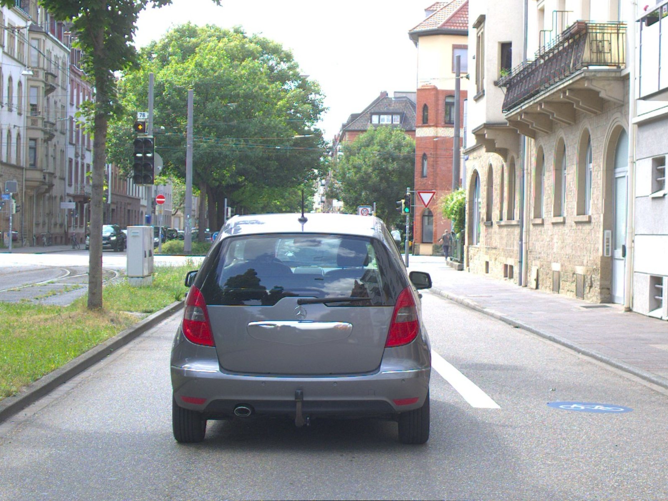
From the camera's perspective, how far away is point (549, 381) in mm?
14610

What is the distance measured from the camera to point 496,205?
1921 inches

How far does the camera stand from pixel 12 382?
12.2 m

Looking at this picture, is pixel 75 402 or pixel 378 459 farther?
pixel 75 402

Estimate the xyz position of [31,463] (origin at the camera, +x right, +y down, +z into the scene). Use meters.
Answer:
(-1.92, 1.34, 9.10)

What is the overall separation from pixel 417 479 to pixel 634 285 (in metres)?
20.9

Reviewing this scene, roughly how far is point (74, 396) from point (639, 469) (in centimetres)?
548

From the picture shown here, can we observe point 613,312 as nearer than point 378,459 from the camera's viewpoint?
No

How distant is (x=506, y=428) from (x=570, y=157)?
975 inches

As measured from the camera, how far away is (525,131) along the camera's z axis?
41.0 meters

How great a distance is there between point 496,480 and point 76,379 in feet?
20.6

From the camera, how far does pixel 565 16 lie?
117ft

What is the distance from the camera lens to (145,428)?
10.6 metres

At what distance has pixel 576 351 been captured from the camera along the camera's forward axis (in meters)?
18.8

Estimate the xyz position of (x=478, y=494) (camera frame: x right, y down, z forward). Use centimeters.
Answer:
(82, 138, 813)

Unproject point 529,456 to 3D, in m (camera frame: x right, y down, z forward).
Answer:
(1.31, 1.37, 9.56)

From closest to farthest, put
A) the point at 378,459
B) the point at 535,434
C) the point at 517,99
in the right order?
the point at 378,459, the point at 535,434, the point at 517,99

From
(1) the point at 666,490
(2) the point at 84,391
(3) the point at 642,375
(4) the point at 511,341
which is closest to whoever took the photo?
(1) the point at 666,490

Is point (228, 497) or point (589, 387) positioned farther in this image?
point (589, 387)

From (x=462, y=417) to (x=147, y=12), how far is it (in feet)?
40.6

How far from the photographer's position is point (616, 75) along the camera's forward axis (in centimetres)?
2743

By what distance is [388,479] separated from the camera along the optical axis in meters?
8.55

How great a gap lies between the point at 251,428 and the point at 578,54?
2151 centimetres
